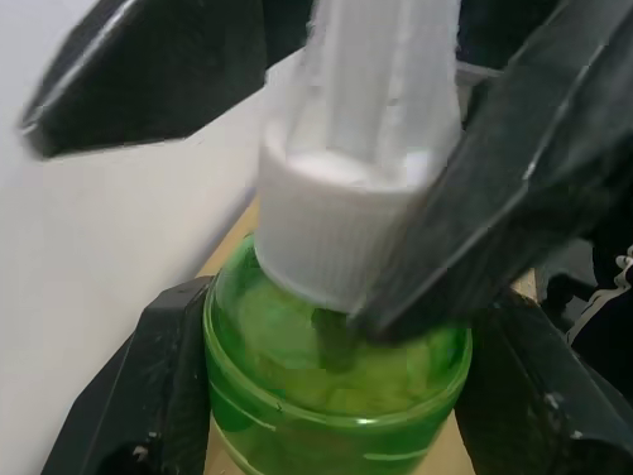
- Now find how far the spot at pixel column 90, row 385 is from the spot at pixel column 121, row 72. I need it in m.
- Estimated: 0.040 metres.
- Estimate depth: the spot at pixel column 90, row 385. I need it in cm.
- 6.3 centimetres.
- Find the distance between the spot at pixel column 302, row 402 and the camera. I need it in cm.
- I'd estimate 6.4 centimetres.
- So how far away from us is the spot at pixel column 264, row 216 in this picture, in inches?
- Looks like 2.4 inches.
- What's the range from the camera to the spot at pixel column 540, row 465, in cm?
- 6.1 centimetres, roughly.
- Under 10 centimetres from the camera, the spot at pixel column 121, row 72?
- yes
